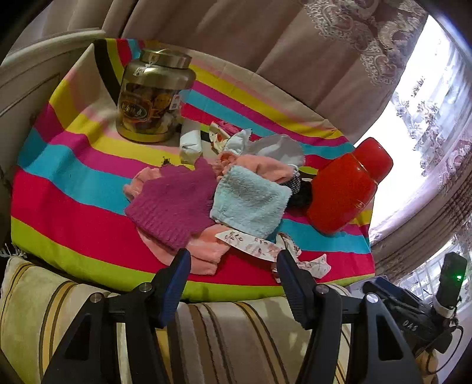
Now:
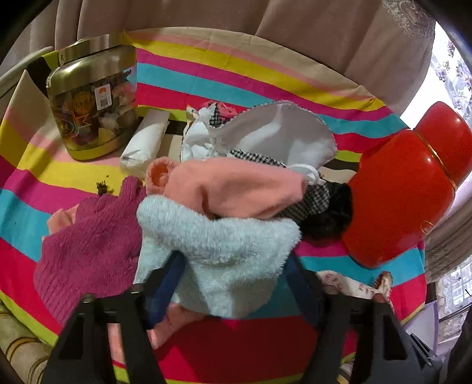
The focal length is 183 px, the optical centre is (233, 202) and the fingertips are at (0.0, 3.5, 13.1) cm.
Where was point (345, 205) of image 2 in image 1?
[308, 193]
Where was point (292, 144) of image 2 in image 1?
[282, 156]
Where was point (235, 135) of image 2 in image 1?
[256, 147]
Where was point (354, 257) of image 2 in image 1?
[313, 225]
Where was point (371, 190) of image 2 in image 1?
[323, 185]
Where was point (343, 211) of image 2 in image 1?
[307, 195]
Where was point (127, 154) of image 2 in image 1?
[186, 145]
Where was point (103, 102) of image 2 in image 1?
[174, 105]
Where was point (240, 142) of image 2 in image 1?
[259, 151]
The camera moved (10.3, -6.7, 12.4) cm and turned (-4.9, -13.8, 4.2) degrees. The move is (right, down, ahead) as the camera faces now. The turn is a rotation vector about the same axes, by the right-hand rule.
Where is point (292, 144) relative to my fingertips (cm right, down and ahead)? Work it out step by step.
Same point in image 1: (282, 156)
Lens distortion: small
Without the rotation = (282, 156) rotated by (4.9, 13.8, -4.2) degrees = (331, 128)
Shift in x = 331 - 292 = 39 px
Pixels from centre = 331 - 233 = 98 px
Depth = (focal length * move right - pixels from centre * move ahead) / shift = (183 * 10.3 - 98 * 12.4) / 39 = (1884.9 - 1215.2) / 39 = 669.7 / 39 = 17.2 cm
Right of the camera ~ 6.0 cm
Down from the camera ~ -6.0 cm
From the fingertips = (right, down, depth) - fingertips = (6.0, -6.0, 17.2) - (0.0, 3.5, 13.1) = (6.0, -9.5, 4.1) cm
Is that point where the fingertips would close? no
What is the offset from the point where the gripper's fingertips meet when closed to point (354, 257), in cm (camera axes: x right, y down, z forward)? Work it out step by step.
Same point in image 1: (313, 225)
Lens distortion: too large to triangulate
Depth by eye ~ 19.0 cm
Right of the camera ~ 15.7 cm
Down from the camera ~ 7.0 cm
From the fingertips = (right, down, depth) - fingertips = (15.7, 7.0, 19.0) - (0.0, 3.5, 13.1) = (15.7, 3.5, 5.9) cm
Is that point where the fingertips would close? no
